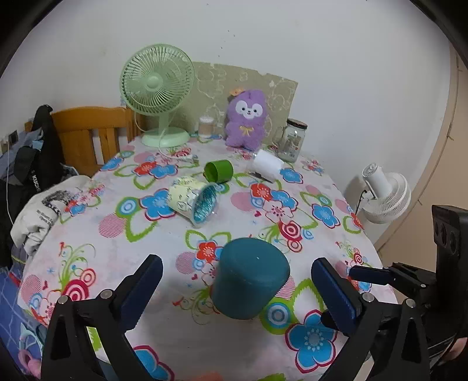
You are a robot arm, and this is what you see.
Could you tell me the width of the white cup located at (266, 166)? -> 7.4 cm
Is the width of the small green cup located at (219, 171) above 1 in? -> yes
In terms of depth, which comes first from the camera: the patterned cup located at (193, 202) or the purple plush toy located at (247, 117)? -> the patterned cup
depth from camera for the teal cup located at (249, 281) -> 13.2 cm
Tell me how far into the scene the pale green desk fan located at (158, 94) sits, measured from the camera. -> 38.0 cm
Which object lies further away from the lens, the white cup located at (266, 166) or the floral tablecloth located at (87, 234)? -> the white cup
